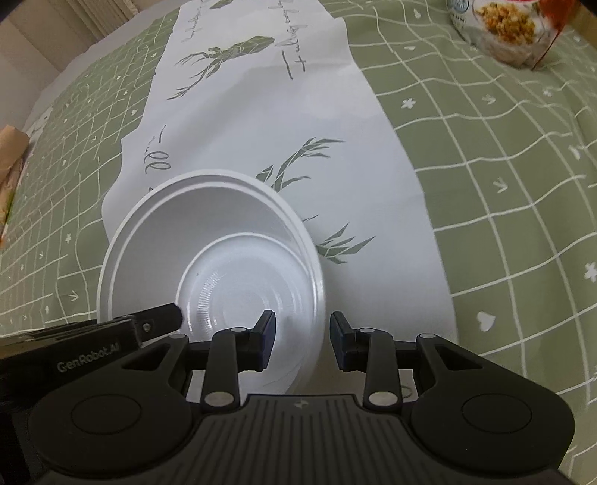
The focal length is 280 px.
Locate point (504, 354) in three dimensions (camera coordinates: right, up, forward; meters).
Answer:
(0.142, -0.072, 0.148)

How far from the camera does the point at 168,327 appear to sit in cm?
14.2

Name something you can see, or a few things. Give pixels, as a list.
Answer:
- cereal bag [500, 30]

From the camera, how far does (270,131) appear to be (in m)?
0.241

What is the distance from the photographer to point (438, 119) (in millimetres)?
206

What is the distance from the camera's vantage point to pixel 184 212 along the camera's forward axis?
0.495ft

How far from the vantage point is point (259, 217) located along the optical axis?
154 mm

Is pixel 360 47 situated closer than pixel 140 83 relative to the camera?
Yes

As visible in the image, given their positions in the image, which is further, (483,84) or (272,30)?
(272,30)

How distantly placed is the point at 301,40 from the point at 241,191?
0.748 feet

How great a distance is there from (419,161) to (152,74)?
451 millimetres

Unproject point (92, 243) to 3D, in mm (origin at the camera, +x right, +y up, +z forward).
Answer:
(-227, 10, 239)

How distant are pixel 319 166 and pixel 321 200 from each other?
3.2cm

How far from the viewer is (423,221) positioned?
0.187m

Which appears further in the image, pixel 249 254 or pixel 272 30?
pixel 272 30

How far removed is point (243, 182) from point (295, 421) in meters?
0.115

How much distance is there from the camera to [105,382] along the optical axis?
0.052 metres

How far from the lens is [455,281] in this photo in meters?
0.171
